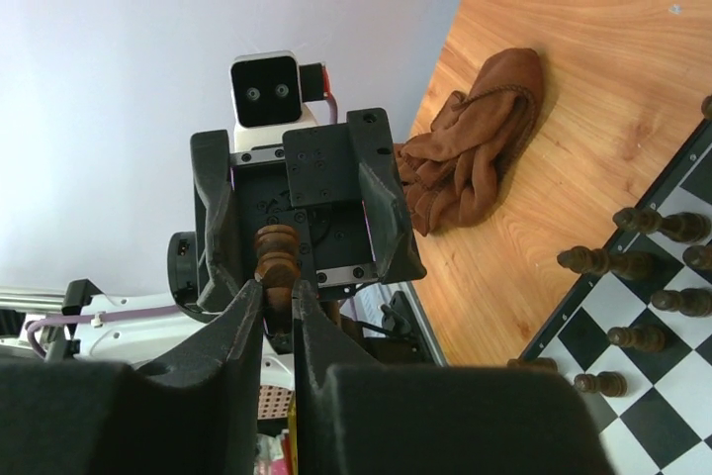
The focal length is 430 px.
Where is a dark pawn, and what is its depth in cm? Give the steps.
Location: (686, 227)
Endpoints: (614, 221), (710, 229)
Apparent size = √((710 - 614)² + (229 - 221)²) = 96 px
True size ≈ 5.1 cm
Depth = focal length · true size / apparent size = 430 · 5.1 / 96 = 22.8 cm
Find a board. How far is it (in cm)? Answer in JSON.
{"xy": [657, 423], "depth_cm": 23.6}
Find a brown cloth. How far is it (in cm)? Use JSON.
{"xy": [456, 158], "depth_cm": 43.8}
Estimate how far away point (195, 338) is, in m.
0.09
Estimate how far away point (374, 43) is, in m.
0.58
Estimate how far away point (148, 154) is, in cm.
65.2
